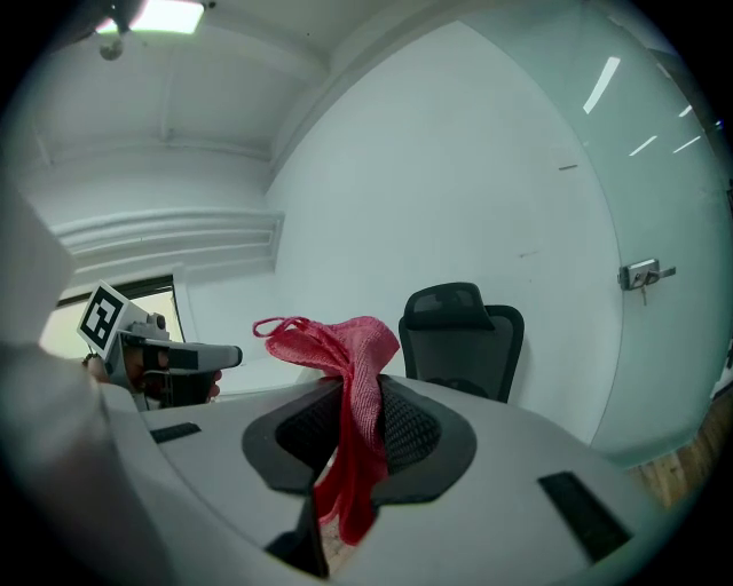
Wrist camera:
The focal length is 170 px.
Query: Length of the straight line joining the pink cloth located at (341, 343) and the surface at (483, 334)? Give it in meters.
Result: Around 0.631 meters
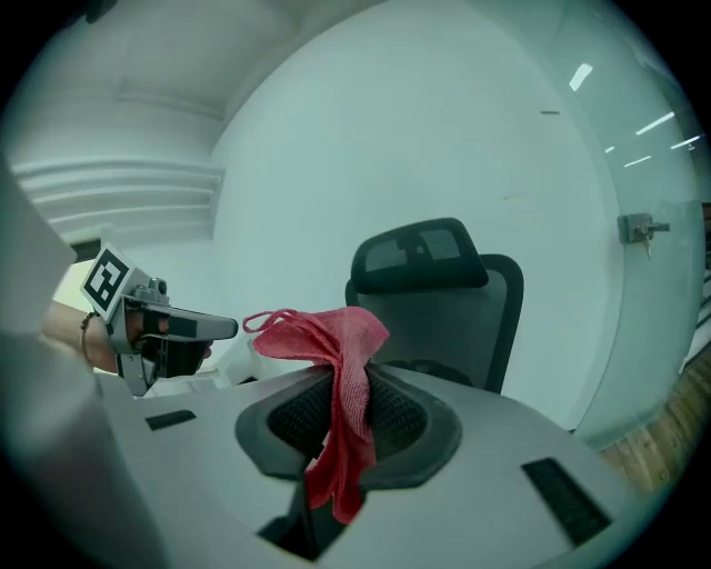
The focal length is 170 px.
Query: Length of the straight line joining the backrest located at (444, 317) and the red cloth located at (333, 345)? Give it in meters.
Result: Around 0.402 meters
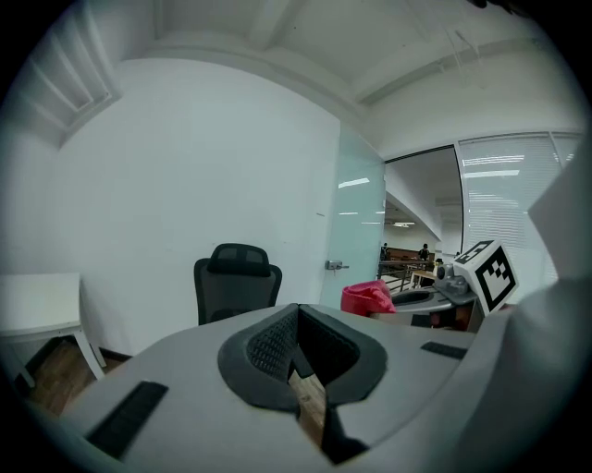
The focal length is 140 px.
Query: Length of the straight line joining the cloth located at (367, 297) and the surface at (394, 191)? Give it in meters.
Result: Around 2.808 meters
